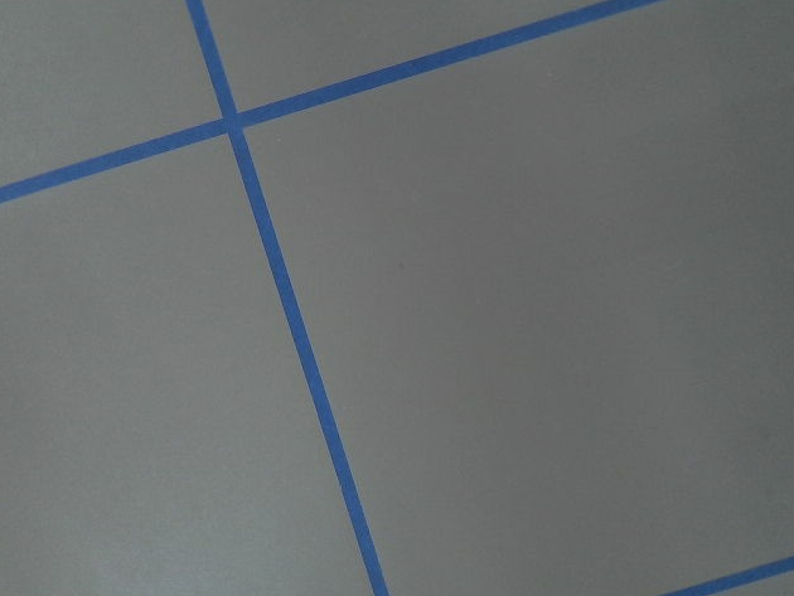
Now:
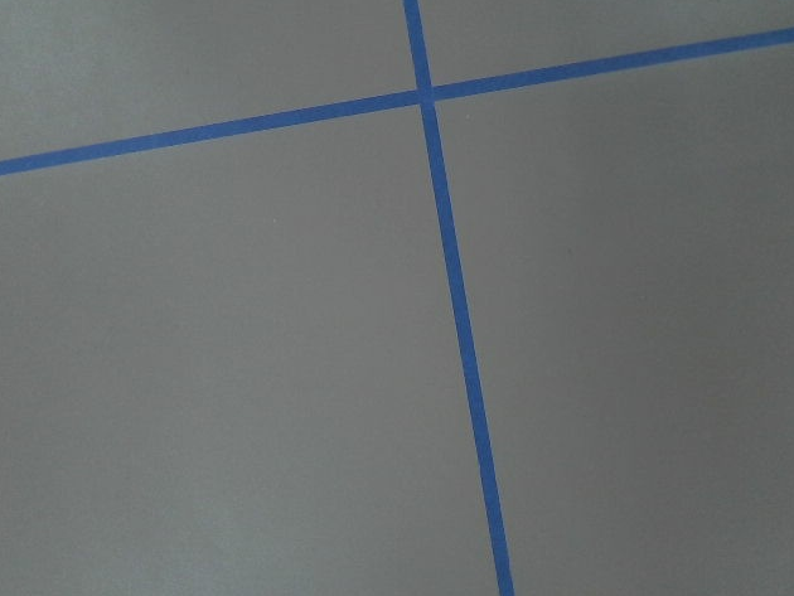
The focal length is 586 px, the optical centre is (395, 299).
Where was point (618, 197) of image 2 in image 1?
[444, 205]
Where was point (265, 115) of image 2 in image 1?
[67, 165]
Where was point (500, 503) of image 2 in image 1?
[368, 522]
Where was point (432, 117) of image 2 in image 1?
[243, 145]
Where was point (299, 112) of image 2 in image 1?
[102, 158]
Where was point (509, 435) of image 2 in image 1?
[367, 456]
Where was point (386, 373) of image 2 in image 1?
[236, 413]
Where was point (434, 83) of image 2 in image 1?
[239, 109]
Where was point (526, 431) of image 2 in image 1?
[383, 450]
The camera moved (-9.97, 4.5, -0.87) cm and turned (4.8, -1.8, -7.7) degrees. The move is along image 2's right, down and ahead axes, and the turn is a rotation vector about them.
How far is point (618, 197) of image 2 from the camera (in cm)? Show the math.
Match in image 1: (444, 205)
Lens distortion: small
Corrected for the turn = (444, 205) rotated by (-4.8, 1.8, 7.7) degrees = (471, 263)
Shift in x = 471 - 618 = -147 px
Pixels from centre = 471 - 395 = 76 px
Depth = (focal length · move right - pixels from centre · move ahead) / shift = (586 · (-9.97) - 76 · (-0.87)) / (-147) = (-5842.42 - (-66.12)) / (-147) = -5776.3 / (-147) = 39.3 cm
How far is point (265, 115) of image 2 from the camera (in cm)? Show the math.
Match in image 1: (67, 165)
Lens distortion: small
Corrected for the turn = (67, 165) rotated by (-4.8, 1.8, 7.7) degrees = (113, 178)
Shift in x = 113 - 265 = -152 px
Pixels from centre = 113 - 395 = -282 px
Depth = (focal length · move right - pixels from centre · move ahead) / shift = (586 · (-9.97) - (-282) · (-0.87)) / (-152) = (-5842.42 - 245.34) / (-152) = -6087.76 / (-152) = 40.1 cm
